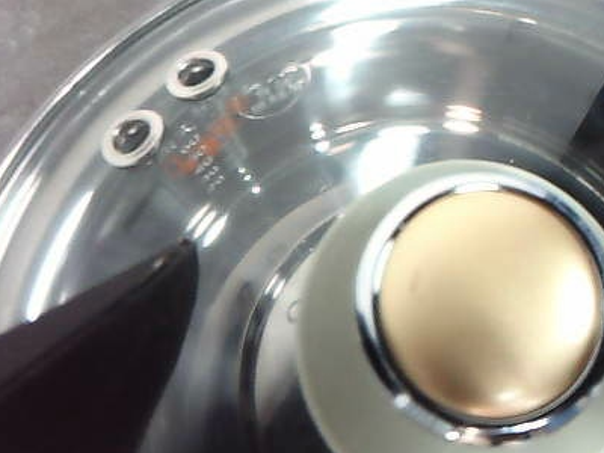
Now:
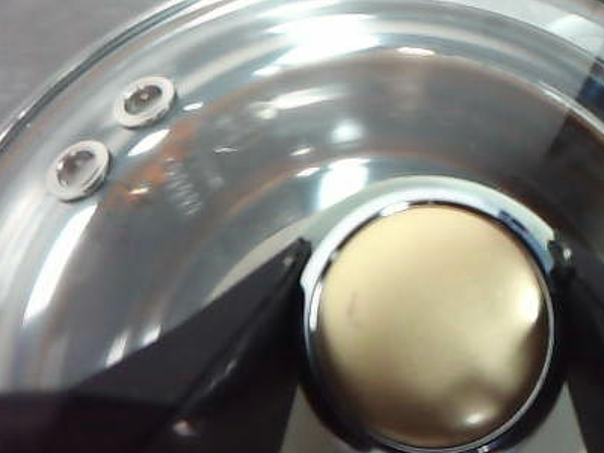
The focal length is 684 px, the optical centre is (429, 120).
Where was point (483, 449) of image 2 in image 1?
moved
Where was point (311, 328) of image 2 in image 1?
moved
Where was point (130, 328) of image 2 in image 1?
hidden
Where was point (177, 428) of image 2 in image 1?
on the gripper
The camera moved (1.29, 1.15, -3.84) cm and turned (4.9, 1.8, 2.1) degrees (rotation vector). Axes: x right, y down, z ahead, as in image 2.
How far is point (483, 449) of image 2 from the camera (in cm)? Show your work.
Same point in image 1: it moved, so can't triangulate
Depth: about 9.7 cm
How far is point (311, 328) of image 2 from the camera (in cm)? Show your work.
Same point in image 1: it moved, so can't triangulate
Depth: about 10.4 cm
